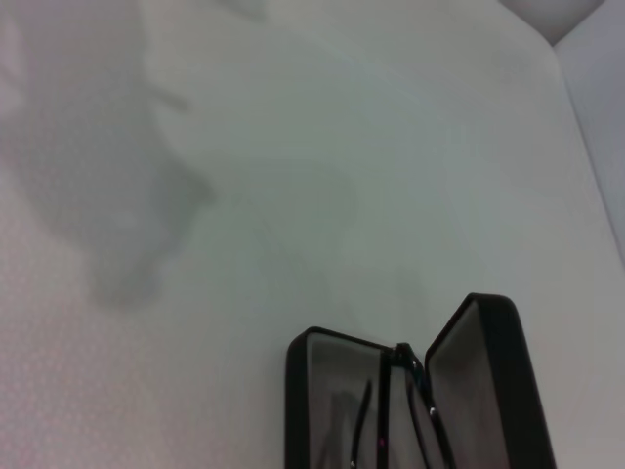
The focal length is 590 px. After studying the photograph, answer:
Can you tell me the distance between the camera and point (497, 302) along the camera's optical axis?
0.687 ft

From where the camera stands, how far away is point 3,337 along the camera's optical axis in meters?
0.187

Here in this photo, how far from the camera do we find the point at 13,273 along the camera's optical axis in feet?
0.649

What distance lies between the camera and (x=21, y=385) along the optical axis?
7.24 inches

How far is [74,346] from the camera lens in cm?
19.8

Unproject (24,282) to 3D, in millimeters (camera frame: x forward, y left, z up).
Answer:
(198, 98, -16)

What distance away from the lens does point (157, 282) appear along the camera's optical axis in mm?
227

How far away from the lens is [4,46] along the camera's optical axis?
23.5cm

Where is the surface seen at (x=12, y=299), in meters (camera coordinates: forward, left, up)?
(0.194, 0.100, -0.021)

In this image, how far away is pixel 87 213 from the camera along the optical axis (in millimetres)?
223

